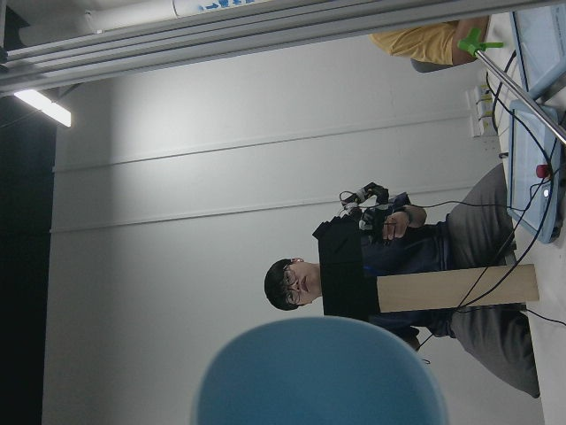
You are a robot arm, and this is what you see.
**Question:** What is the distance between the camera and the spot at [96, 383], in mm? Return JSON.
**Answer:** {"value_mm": 2492}

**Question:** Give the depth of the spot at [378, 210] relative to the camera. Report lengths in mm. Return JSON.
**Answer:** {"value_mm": 1236}

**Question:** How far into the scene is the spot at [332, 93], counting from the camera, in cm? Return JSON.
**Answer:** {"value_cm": 260.4}

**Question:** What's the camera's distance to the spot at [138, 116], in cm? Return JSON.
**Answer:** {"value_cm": 280.7}

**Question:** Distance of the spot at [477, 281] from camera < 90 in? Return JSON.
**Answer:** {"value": true}

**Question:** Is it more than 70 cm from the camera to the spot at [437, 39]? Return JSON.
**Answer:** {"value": true}

